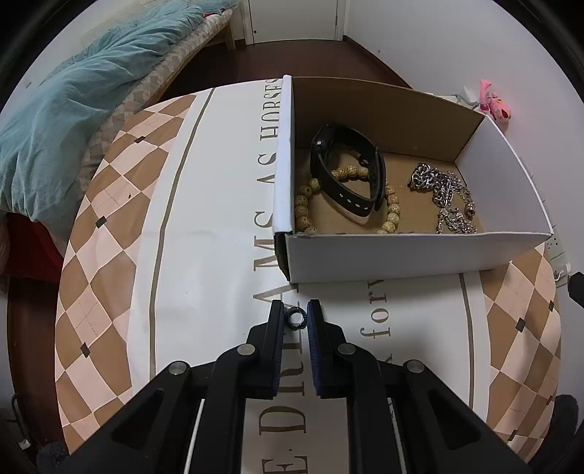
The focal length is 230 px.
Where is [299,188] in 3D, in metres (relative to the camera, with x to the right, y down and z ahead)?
(0.004, -0.043, 0.158)

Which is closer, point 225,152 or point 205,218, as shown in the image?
point 205,218

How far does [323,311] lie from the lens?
5.07 inches

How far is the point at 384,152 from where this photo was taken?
17.6cm

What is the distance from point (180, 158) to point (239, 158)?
0.063m

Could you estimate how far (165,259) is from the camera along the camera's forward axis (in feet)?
0.468

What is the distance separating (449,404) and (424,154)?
202 millimetres

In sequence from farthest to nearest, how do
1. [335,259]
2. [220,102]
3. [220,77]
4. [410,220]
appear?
[220,77]
[220,102]
[410,220]
[335,259]

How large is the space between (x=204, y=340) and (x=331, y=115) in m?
0.178

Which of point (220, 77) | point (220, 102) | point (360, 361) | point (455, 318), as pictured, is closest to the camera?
point (360, 361)

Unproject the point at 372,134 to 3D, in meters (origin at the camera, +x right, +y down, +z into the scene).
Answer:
(0.065, -0.093, 0.158)

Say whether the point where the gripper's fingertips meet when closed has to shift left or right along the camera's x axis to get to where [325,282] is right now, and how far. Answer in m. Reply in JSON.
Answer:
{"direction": "right", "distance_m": 0.019}

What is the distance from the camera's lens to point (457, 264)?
11.0 cm

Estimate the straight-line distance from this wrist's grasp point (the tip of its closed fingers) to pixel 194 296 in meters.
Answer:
0.063

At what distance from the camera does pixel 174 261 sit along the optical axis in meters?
0.142

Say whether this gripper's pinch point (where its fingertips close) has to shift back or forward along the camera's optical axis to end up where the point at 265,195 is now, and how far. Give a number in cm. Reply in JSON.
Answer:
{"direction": "forward", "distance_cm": 3.1}

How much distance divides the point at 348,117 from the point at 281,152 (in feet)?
0.318

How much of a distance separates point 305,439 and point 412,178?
0.668 feet

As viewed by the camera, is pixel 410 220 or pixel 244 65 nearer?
pixel 410 220

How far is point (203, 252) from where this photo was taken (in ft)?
0.474

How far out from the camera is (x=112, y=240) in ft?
0.491

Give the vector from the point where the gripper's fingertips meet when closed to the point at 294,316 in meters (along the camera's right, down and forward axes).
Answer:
(0.001, 0.006, -0.002)

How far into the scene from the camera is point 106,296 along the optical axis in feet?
0.427

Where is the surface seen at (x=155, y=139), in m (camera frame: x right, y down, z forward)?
(-0.157, -0.123, 0.199)

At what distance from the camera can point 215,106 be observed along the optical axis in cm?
21.7

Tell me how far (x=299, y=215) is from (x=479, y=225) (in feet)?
0.534

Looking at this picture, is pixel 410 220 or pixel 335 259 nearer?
pixel 335 259
